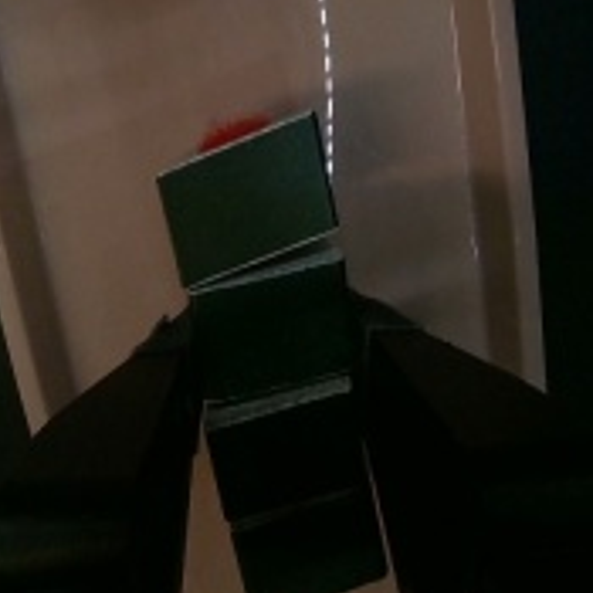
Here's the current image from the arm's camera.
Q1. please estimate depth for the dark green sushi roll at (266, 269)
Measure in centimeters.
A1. 11.3 cm

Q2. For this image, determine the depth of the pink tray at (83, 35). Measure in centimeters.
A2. 14.1 cm

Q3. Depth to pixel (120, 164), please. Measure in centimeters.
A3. 14.9 cm

